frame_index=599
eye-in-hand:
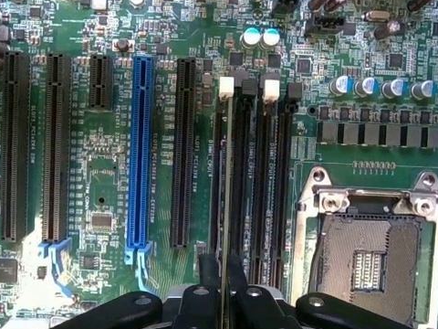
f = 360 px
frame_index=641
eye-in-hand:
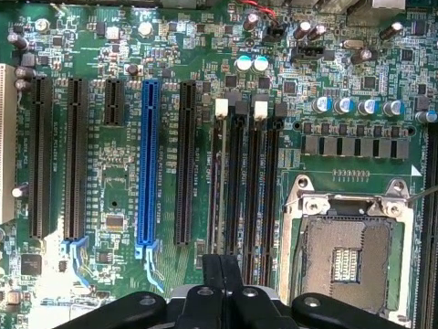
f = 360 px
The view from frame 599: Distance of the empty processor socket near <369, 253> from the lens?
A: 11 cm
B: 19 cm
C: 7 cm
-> B
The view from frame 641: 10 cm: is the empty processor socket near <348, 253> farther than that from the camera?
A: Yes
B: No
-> A
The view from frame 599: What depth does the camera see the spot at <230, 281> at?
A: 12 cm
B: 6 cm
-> A
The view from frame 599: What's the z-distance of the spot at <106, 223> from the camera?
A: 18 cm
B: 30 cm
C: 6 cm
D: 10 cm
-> A
